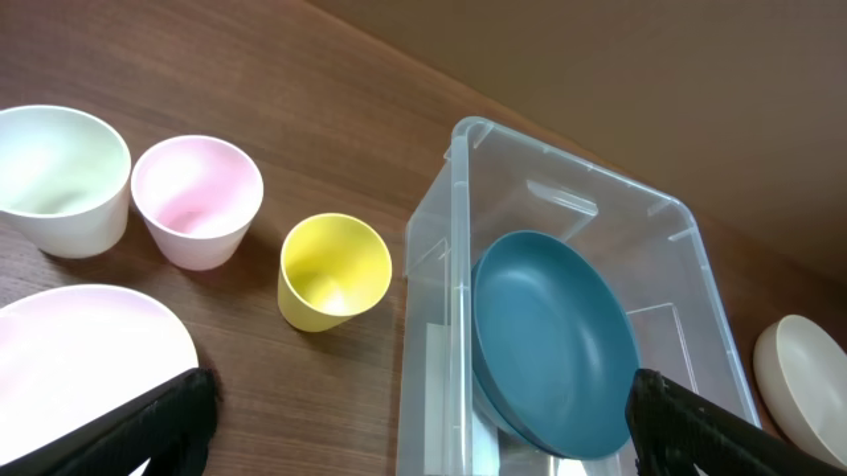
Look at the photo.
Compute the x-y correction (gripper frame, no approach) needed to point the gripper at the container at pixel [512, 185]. The sideways and vertical offset from the gripper's axis to the container at pixel [512, 185] is 8.1 cm to the right and 5.8 cm down.
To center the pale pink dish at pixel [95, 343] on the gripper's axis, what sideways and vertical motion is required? The alignment correction needed for the pale pink dish at pixel [95, 343] in the end effector's frame is 21.3 cm to the left and 11.0 cm down.
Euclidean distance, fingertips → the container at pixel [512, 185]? 32.2 cm from the fingertips.
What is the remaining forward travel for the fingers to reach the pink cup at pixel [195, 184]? 23.5 cm more.
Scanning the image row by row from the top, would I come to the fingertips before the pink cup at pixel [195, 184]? No.
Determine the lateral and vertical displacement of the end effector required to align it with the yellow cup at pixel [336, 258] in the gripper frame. To center the yellow cup at pixel [336, 258] on the tool axis, the gripper moves 7.1 cm to the left and 9.6 cm down.
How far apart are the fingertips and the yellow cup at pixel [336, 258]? The fingertips are 26.4 cm from the yellow cup at pixel [336, 258].
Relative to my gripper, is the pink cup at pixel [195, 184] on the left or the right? Pretty sure it's left.
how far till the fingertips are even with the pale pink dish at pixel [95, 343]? Close to 14.7 cm.
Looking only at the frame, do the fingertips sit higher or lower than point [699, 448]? In the frame, the fingertips appear higher than point [699, 448].
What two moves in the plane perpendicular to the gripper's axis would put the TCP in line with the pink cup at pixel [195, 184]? Aligning the claw with the pink cup at pixel [195, 184] in the tool frame takes 17.2 cm to the left and 3.2 cm down.
